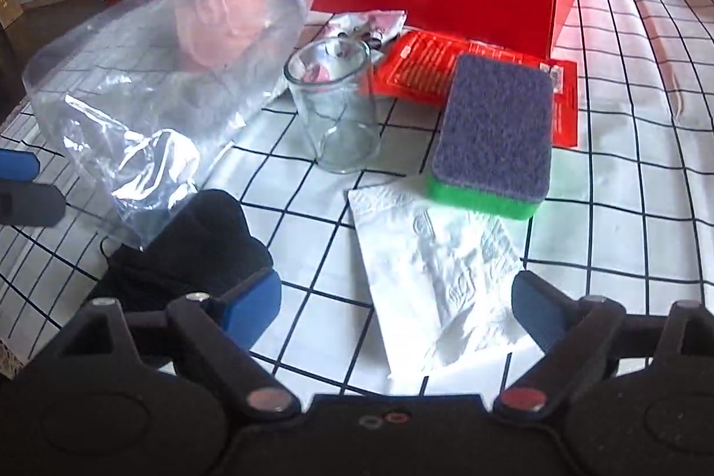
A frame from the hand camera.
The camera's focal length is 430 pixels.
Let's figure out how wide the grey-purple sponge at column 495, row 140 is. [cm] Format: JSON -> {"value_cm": 6.7}
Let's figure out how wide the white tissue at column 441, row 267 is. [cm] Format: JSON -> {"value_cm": 8.5}
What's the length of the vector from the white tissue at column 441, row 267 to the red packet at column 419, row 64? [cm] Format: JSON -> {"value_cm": 16.4}
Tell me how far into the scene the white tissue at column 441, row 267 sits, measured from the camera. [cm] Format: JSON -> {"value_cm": 23.6}
